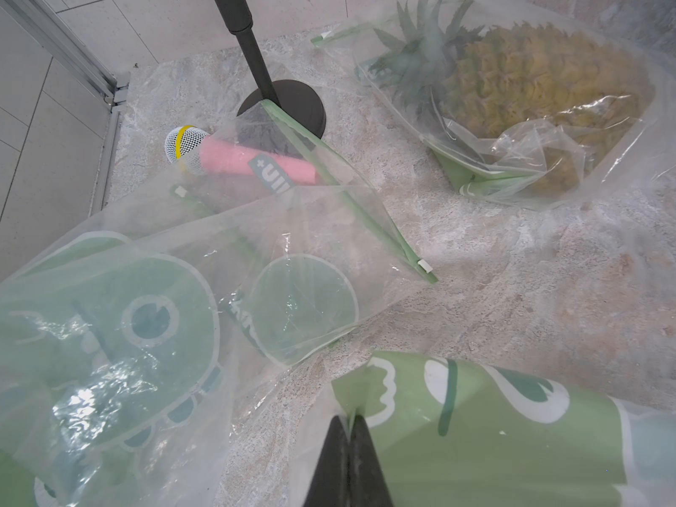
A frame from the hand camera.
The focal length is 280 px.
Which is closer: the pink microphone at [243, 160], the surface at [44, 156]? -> pink microphone at [243, 160]
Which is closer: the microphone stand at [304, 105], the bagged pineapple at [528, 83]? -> bagged pineapple
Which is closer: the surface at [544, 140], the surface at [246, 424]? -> surface at [544, 140]
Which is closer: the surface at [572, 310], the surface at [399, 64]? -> surface at [572, 310]
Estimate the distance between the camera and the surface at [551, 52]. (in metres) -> 0.210
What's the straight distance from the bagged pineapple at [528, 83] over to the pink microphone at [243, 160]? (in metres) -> 0.272
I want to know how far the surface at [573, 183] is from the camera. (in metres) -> 0.197
